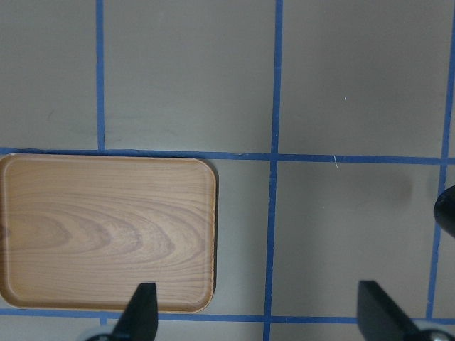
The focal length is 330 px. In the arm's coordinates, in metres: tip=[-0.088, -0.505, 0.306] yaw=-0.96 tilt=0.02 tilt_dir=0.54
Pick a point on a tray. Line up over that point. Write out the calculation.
Tray: at (95, 226)
Going straight down, the gripper lands at: (238, 193)
Error right in the image: about -0.204 m
Error up in the image: about -0.047 m
Image right, in the arm's axes = (cos(yaw), sin(yaw)) = (cos(-0.96), sin(-0.96)) = (0.574, -0.819)
Image up, in the arm's axes = (-sin(yaw), cos(yaw)) = (0.819, 0.574)
Move = error right * image right + error up * image up = -0.204 * (0.574, -0.819) + (-0.047) * (0.819, 0.574) = (-0.156, 0.140) m
Target = tip + move = (-0.088, -0.505) + (-0.156, 0.140) = (-0.244, -0.365) m
Length of the move = sqrt((-0.156)^2 + 0.140^2) = 0.210 m
Lined up to begin with (within 0.02 m)? 0.210 >= 0.02, so no
